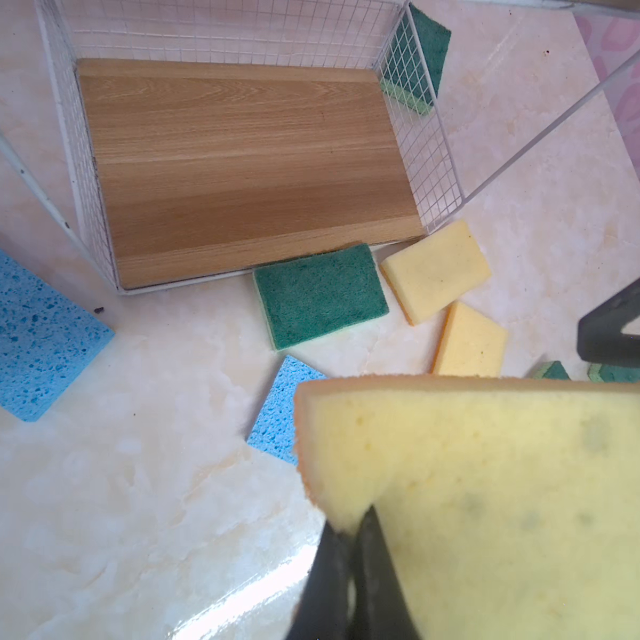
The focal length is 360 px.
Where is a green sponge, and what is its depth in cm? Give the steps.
Position in the image: (321, 292)
Endpoints: (264, 310), (377, 275)
Size in the image = √((377 - 264)² + (310 - 275)²) = 118 px
Actual size ≈ 11.3 cm
Depth = focal length × actual size / size in the image = 360 × 11.3 / 118 = 34.5 cm
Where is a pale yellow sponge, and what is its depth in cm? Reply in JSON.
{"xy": [542, 489], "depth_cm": 9.0}
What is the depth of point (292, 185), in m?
0.34
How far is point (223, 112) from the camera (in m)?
0.33
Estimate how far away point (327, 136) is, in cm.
36.8
